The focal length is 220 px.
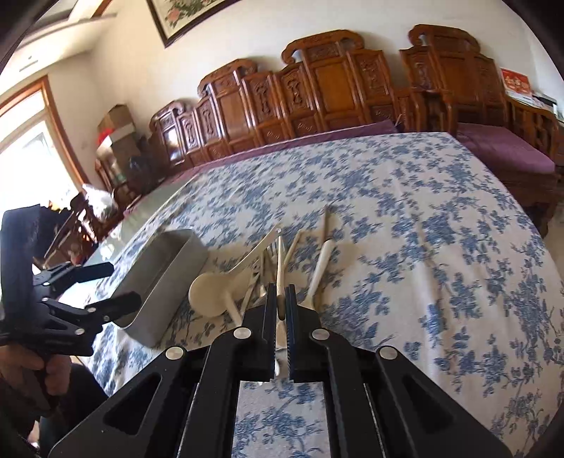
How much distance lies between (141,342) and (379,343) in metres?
0.294

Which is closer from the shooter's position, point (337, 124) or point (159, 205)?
point (159, 205)

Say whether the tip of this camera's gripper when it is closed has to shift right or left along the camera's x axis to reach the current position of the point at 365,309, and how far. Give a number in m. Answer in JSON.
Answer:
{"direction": "right", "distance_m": 0.085}

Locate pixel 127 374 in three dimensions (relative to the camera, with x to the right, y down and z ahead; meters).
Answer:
(-0.223, 0.199, 0.209)

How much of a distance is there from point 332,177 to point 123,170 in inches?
79.22

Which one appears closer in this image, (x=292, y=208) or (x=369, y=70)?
(x=292, y=208)

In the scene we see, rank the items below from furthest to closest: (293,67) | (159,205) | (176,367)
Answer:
(293,67) → (159,205) → (176,367)

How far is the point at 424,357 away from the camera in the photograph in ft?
0.453

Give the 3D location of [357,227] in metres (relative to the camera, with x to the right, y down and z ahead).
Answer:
(0.110, -0.015, 0.297)

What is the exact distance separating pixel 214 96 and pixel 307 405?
1721mm

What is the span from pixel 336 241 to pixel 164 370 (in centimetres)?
26.6

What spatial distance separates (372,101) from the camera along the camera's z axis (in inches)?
38.42

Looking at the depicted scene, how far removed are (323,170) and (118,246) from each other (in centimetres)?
70.5

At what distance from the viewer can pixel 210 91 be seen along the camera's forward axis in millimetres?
1270

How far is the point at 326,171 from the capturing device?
0.472 metres

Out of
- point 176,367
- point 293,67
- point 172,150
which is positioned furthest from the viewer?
point 172,150

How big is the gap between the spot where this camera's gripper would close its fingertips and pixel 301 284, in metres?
0.132

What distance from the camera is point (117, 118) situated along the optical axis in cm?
146.9

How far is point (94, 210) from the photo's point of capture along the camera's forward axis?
4.769 feet

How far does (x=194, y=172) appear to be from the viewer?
148.0 centimetres

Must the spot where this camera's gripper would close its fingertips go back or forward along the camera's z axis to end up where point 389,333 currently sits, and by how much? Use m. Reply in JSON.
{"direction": "forward", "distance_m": 0.043}

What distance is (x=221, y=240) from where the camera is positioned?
1.287 ft

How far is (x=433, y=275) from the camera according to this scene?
19.5 cm

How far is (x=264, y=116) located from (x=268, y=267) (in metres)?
1.276

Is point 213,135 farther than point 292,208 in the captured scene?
Yes

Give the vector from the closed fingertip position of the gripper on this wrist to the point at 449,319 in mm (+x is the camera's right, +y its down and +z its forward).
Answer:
(162, 43, 22)

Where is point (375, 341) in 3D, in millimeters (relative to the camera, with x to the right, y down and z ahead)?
(88, 96, 172)
